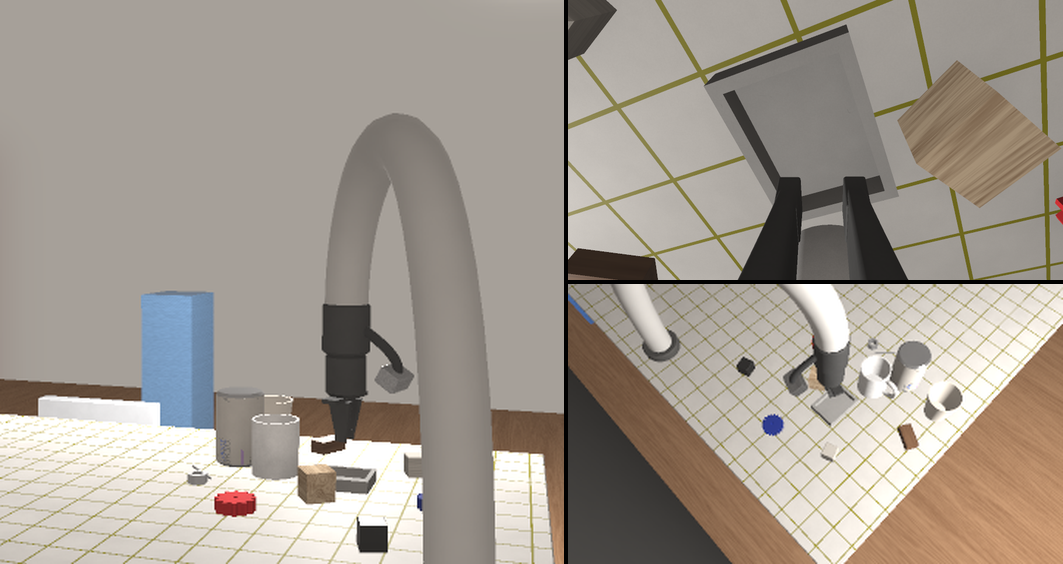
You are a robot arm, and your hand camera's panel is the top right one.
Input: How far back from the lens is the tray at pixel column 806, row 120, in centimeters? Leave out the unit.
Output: 16.2
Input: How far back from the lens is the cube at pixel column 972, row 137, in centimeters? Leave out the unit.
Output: 12.2
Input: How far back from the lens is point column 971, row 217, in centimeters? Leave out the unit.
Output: 19.7
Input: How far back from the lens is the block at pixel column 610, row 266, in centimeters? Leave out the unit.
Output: 21.4
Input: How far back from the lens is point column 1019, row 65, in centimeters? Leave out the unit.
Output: 14.8
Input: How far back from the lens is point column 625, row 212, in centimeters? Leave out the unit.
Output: 20.3
